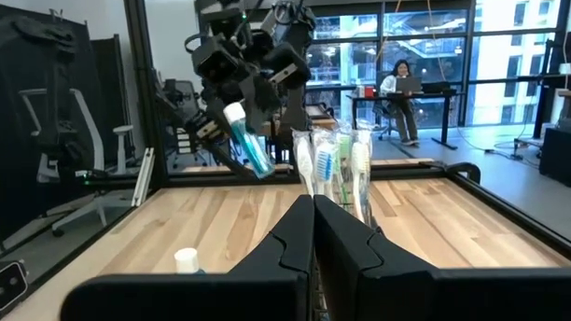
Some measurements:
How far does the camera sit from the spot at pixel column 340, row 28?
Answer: 405.4cm.
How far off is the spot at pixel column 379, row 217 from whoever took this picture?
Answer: 55.9cm.
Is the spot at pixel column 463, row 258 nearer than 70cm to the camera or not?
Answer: Yes.
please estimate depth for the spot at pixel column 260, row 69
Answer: 38.9cm.
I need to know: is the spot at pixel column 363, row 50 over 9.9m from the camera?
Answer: No.
